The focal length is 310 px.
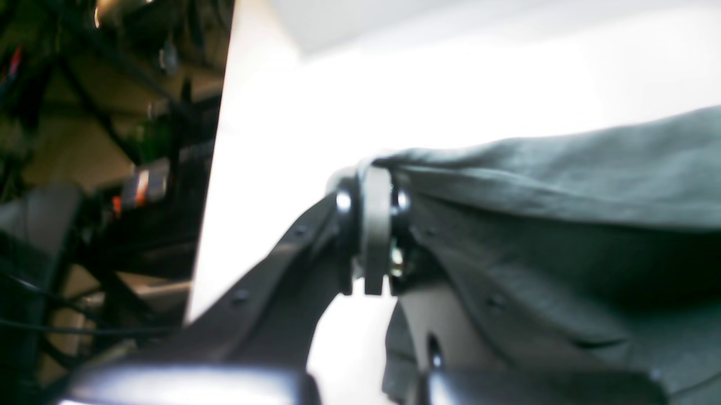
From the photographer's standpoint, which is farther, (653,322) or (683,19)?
(683,19)

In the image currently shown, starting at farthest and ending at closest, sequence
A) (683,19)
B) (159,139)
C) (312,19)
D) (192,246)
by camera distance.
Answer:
1. (159,139)
2. (192,246)
3. (312,19)
4. (683,19)

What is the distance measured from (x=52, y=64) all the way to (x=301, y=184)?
794mm

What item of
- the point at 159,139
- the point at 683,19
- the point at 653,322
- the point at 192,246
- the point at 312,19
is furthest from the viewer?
the point at 159,139

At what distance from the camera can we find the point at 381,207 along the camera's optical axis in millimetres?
98

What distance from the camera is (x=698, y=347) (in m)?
0.208

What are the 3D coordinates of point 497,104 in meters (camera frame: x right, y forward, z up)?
(0.161, 0.377, 0.125)

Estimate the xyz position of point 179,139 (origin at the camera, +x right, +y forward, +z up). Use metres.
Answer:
(-0.756, 1.233, 0.268)

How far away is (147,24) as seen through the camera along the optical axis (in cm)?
58.7

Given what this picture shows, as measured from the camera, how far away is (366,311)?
1.077 feet

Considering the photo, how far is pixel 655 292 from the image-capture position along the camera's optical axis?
233mm

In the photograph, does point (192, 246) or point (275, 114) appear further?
point (192, 246)

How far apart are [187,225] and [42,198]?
0.347m

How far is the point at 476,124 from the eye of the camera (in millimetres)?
376

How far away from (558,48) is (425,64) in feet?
0.557

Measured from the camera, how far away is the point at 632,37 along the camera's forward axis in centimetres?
35.1

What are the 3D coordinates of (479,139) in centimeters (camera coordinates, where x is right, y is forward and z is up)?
(13.5, 36.6, 8.0)

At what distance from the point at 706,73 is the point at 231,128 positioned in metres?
0.642

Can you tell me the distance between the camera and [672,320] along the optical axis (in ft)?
0.732

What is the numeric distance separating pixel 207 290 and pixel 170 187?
0.588m

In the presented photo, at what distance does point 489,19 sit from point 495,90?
0.451 ft

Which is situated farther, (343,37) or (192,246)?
(192,246)

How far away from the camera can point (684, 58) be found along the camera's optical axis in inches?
12.57
